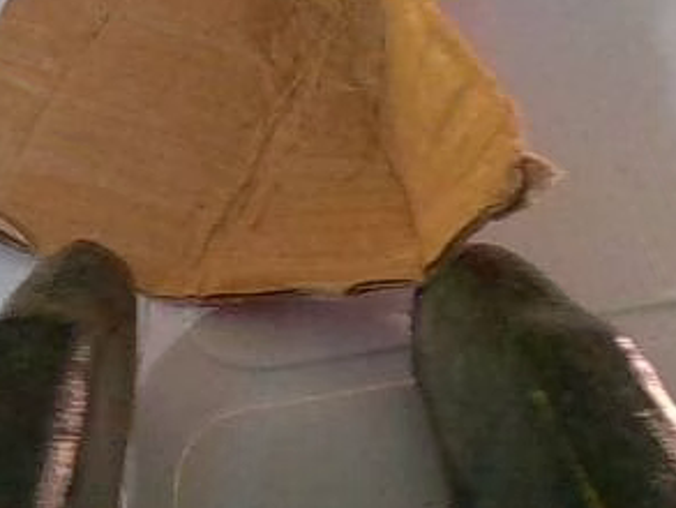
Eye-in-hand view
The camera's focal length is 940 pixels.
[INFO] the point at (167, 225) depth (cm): 13.3
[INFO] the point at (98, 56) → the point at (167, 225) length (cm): 3.4
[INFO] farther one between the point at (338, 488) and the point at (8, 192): point at (8, 192)
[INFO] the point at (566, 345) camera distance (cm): 7.9
